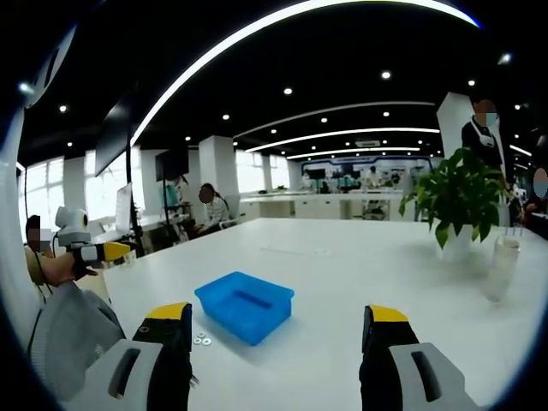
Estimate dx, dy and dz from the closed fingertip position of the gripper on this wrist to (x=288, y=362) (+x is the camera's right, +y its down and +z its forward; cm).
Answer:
(1.4, 14.6, 7.3)

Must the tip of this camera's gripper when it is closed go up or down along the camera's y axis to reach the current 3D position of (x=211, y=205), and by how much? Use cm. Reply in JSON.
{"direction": "up", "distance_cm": 24.2}

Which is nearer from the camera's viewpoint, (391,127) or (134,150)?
(134,150)

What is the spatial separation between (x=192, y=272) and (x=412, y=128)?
5484mm

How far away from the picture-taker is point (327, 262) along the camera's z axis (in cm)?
53.0

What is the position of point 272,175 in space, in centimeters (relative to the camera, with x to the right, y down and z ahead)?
(-12.2, -132.8, 553.4)

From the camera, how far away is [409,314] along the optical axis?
23.5cm

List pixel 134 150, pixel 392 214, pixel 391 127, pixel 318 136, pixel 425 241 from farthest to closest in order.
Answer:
1. pixel 318 136
2. pixel 391 127
3. pixel 134 150
4. pixel 392 214
5. pixel 425 241

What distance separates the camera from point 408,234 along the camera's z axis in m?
0.67

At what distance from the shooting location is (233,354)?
0.709 feet

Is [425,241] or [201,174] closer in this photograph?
[425,241]

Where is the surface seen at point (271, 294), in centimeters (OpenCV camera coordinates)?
(-0.9, 15.2, 33.7)

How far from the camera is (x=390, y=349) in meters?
0.07

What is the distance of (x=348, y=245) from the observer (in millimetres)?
652

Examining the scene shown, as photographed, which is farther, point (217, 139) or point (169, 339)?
point (217, 139)

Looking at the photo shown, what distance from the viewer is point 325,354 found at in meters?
0.20

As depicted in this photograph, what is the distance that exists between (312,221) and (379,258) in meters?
0.67

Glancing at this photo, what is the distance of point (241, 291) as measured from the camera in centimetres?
39.9

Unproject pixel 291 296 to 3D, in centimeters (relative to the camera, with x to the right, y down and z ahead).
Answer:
(2.6, 13.6, 29.3)

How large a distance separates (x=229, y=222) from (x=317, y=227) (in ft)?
5.33

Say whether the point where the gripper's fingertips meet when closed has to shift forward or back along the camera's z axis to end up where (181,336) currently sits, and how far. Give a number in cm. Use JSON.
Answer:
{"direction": "back", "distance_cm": 3.3}

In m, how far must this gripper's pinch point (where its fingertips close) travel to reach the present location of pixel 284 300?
0.17

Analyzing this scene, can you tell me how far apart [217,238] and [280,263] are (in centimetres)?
48.4

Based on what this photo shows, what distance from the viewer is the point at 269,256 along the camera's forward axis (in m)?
0.63

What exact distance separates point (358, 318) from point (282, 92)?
3.45 m

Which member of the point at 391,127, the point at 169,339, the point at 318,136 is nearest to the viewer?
the point at 169,339

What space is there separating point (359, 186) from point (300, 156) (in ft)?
6.81
